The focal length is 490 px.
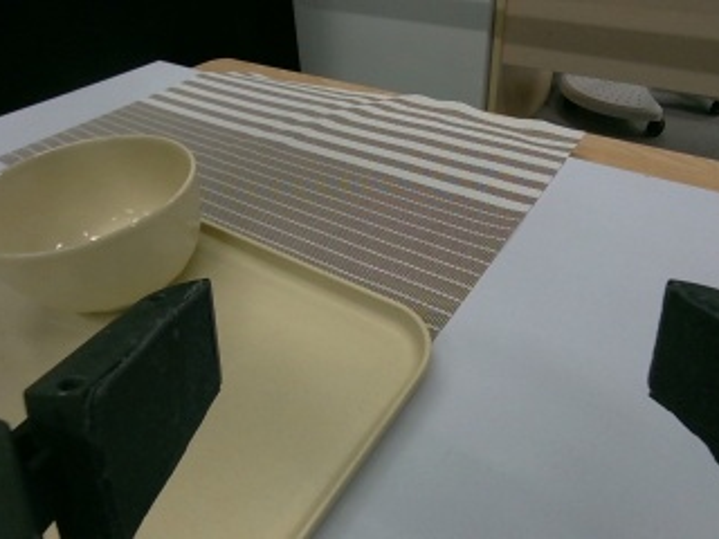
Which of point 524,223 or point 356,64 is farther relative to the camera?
point 356,64

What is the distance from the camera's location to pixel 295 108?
50.3 cm

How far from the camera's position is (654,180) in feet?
1.171

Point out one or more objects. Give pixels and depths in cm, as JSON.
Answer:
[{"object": "tray", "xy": [342, 337], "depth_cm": 26.0}, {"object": "bowl", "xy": [77, 221], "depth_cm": 33.3}]

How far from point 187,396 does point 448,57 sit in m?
1.556

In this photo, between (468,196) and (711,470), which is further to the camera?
(468,196)

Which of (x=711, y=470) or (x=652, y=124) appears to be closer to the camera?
(x=711, y=470)

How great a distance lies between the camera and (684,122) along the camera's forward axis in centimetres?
169.3

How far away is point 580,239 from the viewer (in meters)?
0.312

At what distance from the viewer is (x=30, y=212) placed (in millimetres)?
306

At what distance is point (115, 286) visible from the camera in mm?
259

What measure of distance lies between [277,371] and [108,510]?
0.184 metres

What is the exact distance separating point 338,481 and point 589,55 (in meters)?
1.423

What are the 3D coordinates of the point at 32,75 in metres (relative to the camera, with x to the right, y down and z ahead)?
(-0.680, -0.406, 1.056)

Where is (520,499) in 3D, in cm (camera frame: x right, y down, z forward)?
(6.4, 9.2, 19.1)

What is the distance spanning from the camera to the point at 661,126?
1.627m

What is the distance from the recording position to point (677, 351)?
82 millimetres

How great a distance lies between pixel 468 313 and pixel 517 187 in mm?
139
